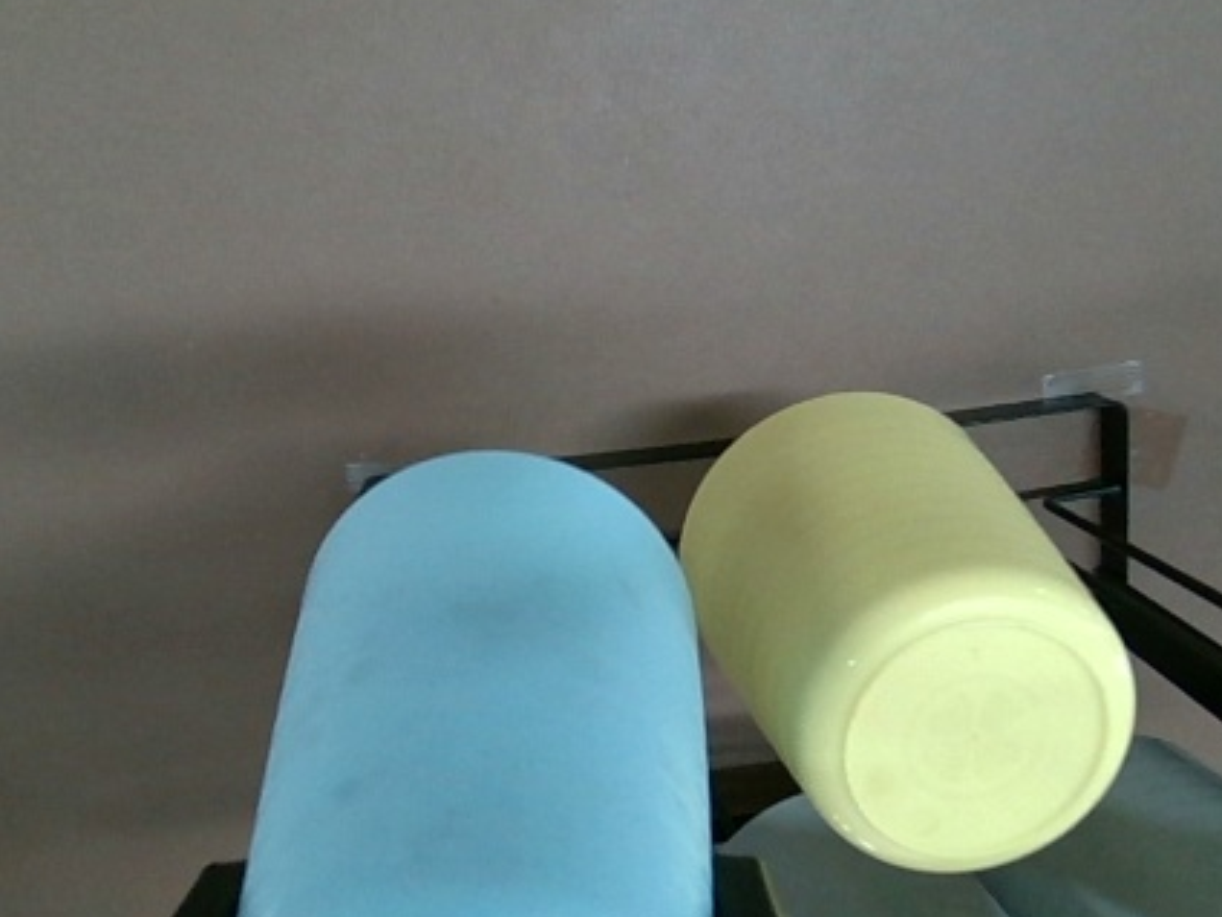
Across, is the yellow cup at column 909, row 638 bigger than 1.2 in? yes
